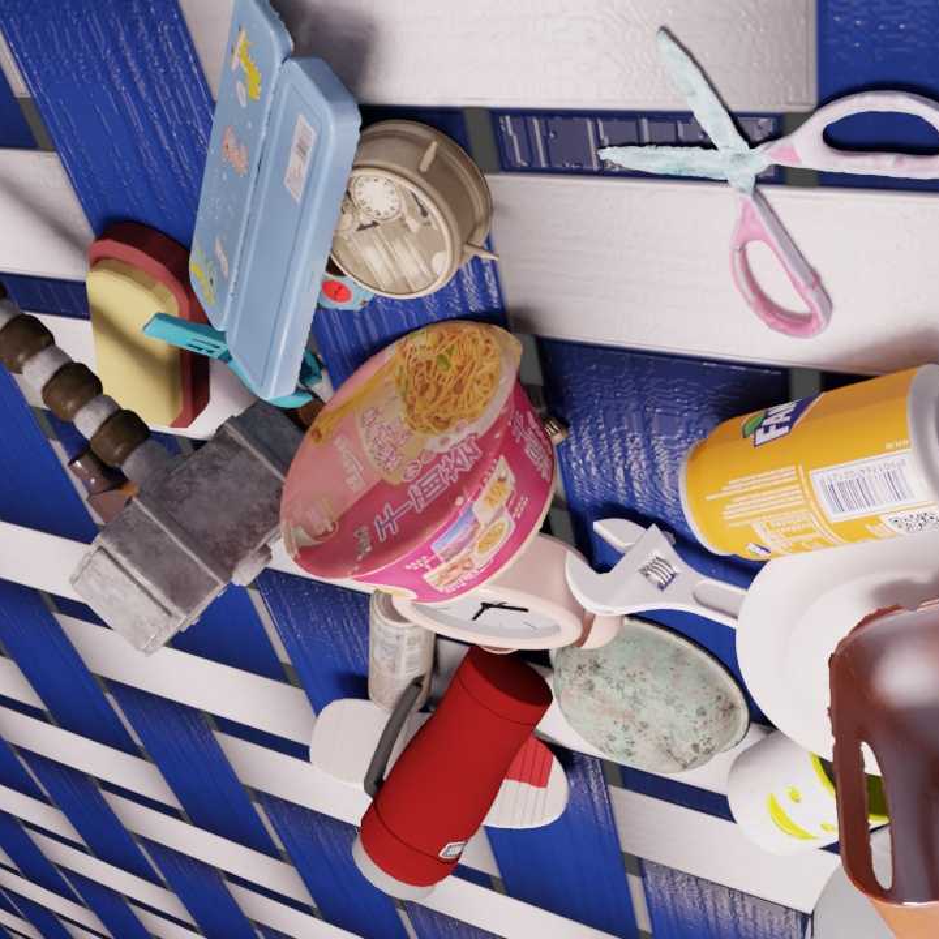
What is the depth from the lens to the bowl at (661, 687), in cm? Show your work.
Edges: (553, 695), (744, 695)
True size parallel to the image plane ≈ 14.0 cm
Apparent size = 744 - 553 = 191 px
Focal length ≈ 1200 px
Distance = focal length * true size / apparent size = 1200 * 14.0 / 191 = 88.0 cm
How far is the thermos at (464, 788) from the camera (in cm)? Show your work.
Edges: (536, 671), (388, 894)
True size parallel to the image plane ≈ 21.3 cm
Apparent size = sqrt((536 - 388)^2 + (894 - 671)^2) = 268 px
Distance = focal length * true size / apparent size = 1200 * 21.3 / 268 = 95.4 cm
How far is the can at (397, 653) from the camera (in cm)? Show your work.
Edges: (390, 595), (387, 713)
True size parallel to the image plane ≈ 9.6 cm
Apparent size = sqrt((390 - 387)^2 + (713 - 595)^2) = 118 px
Distance = focal length * true size / apparent size = 1200 * 9.6 / 118 = 97.6 cm
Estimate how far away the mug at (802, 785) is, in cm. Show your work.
Edges: (726, 794), (883, 795)
True size parallel to the image plane ≈ 10.5 cm
Apparent size = sqrt((883 - 726)^2 + (795 - 794)^2) = 157 px
Distance = focal length * true size / apparent size = 1200 * 10.5 / 157 = 80.3 cm
